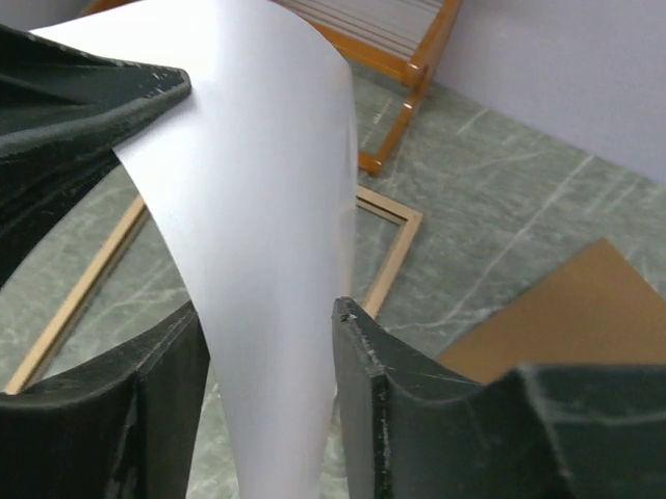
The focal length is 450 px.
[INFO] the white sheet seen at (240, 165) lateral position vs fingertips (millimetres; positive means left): 11
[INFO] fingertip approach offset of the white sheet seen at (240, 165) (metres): 0.037
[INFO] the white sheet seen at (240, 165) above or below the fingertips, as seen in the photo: above
